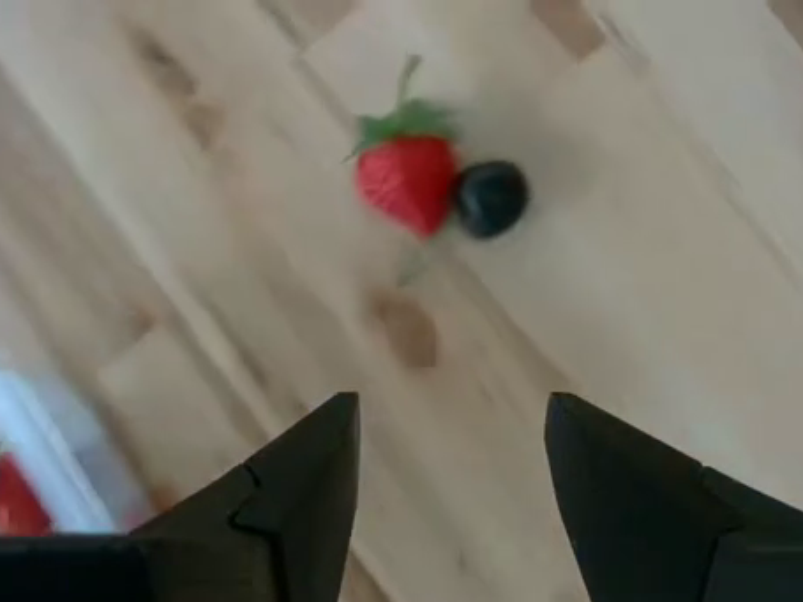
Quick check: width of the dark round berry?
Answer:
Roughly 2.3 cm.
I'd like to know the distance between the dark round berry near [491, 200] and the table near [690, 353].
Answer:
Roughly 8.6 cm.
